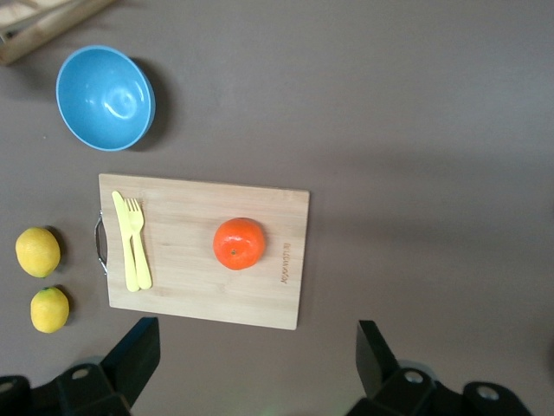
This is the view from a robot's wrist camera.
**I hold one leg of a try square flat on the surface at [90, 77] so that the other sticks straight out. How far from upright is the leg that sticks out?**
41 deg

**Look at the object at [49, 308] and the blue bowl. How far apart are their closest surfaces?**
27.8 centimetres

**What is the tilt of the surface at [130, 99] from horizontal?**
7 deg

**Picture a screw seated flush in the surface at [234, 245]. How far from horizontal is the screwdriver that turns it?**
82 deg

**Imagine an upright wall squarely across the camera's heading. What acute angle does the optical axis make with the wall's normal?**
74 deg

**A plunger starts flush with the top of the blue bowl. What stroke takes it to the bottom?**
3.7 centimetres

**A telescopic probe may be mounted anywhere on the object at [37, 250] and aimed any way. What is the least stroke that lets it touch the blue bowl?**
17.8 centimetres

